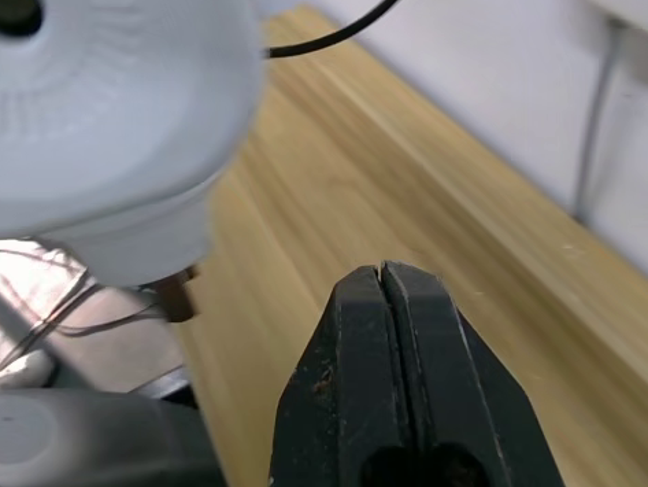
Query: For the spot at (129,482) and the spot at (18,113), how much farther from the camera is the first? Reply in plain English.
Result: Around 35.6 centimetres, I think.
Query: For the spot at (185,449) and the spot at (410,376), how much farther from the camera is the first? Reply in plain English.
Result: Around 42.5 centimetres, I think.
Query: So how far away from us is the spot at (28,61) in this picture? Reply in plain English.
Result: Roughly 7.0 centimetres.
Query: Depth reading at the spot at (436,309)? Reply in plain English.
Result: Looks like 7.6 centimetres.
